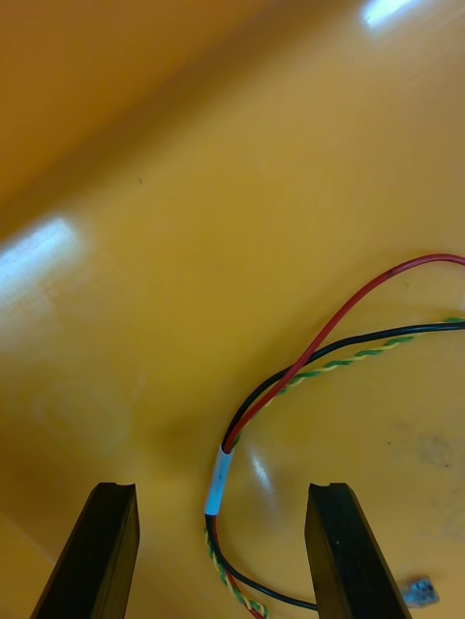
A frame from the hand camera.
Report the depth value at the point at (222, 428). Tell me briefly.
The point at (222, 428) sits 11.5 cm from the camera.
What's the camera depth reading for the point at (429, 268)? Tell me briefly.
From the lens, the point at (429, 268) is about 9.9 cm away.
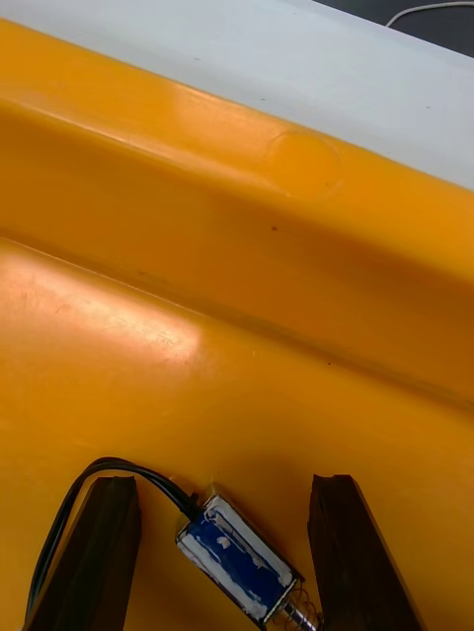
Report the depth value at the point at (132, 138). Tell me briefly.
The point at (132, 138) sits 5.9 cm from the camera.
What's the camera depth reading for the point at (197, 108)? Tell me briefly.
From the lens, the point at (197, 108) is about 6.0 cm away.
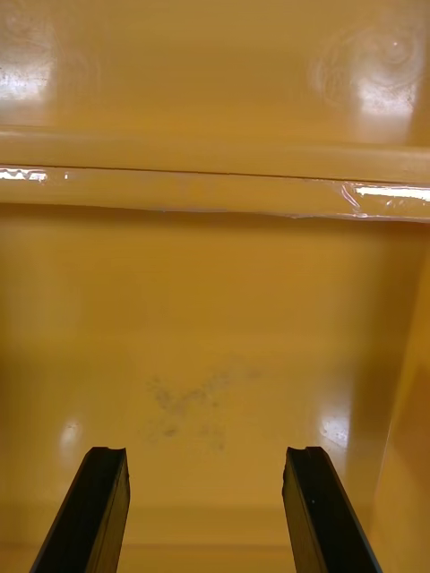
Report the depth value at the point at (93, 443). Tell me briefly.
The point at (93, 443) sits 25.6 cm from the camera.
What's the camera depth reading for the point at (107, 258)? Tell me briefly.
From the lens, the point at (107, 258) is about 22.1 cm away.
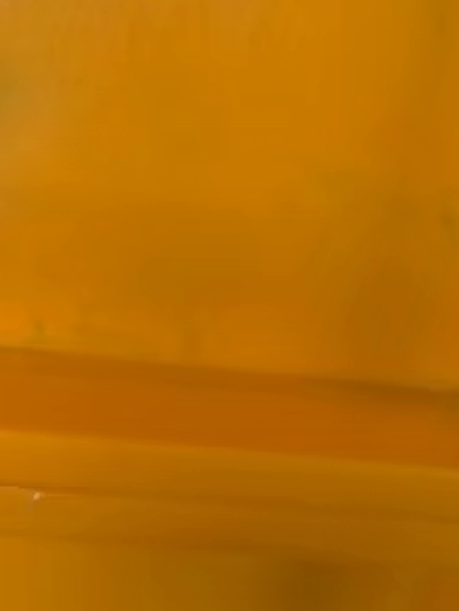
Report the depth value at the point at (266, 345). Tell me briefly.
The point at (266, 345) sits 27.2 cm from the camera.
What's the camera depth reading for the point at (246, 313)? Tell me briefly.
From the lens, the point at (246, 313) is about 26.8 cm away.
